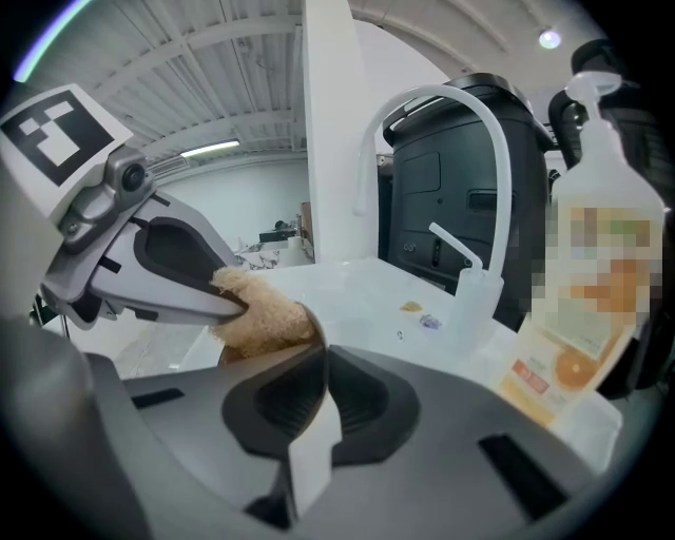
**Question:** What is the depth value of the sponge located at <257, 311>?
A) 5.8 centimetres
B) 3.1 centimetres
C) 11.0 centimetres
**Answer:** C

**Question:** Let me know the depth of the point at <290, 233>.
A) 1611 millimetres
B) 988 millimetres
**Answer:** A

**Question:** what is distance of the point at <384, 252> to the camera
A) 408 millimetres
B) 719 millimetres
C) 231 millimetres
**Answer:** B

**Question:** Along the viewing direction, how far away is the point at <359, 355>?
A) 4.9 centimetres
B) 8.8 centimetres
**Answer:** B

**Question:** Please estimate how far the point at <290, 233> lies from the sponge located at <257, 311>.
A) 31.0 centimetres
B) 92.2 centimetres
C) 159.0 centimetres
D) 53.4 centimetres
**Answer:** C

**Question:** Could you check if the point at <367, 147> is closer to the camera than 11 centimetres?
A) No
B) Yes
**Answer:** A

